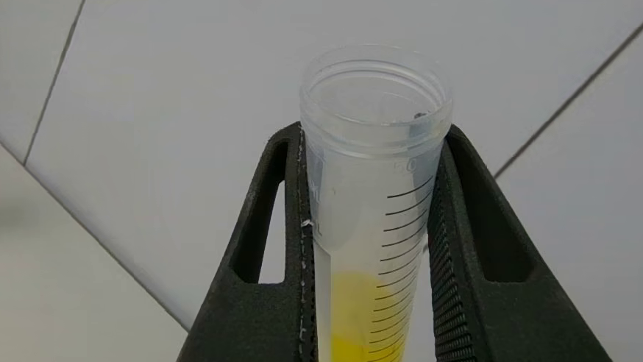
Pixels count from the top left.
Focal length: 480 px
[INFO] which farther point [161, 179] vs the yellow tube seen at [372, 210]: point [161, 179]
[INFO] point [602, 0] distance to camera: 29.8 cm
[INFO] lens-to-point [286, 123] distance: 41.5 cm
